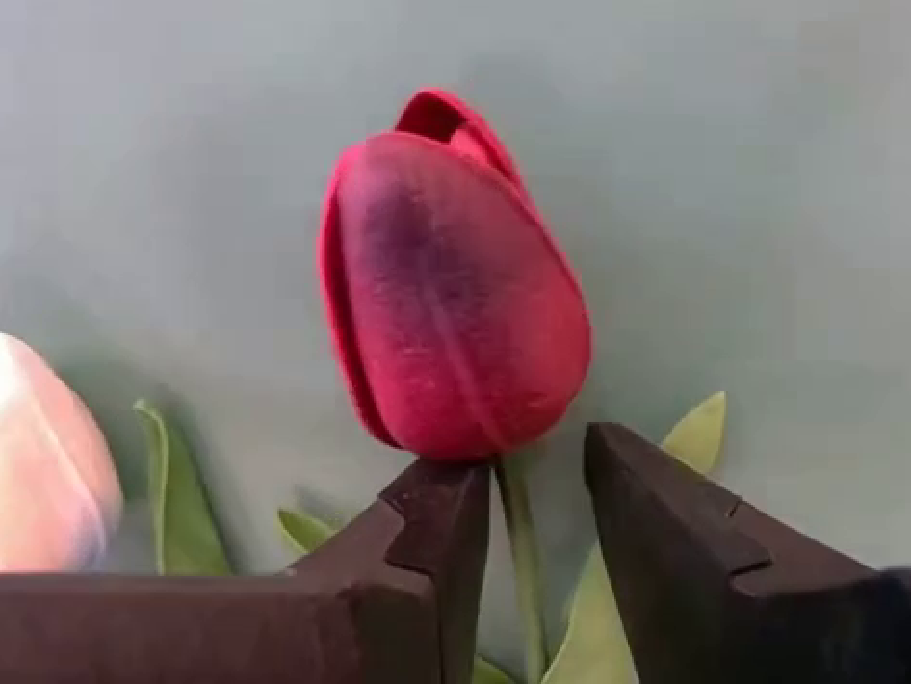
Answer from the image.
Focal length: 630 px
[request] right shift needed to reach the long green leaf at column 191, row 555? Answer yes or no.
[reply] no
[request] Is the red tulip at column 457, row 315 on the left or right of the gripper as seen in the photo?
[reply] left
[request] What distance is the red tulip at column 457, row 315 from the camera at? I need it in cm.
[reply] 7.1 centimeters
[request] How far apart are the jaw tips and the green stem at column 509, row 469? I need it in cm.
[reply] 1.0 centimeters
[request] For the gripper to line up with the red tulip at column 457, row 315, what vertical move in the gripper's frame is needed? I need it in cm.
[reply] up by 3.4 centimeters
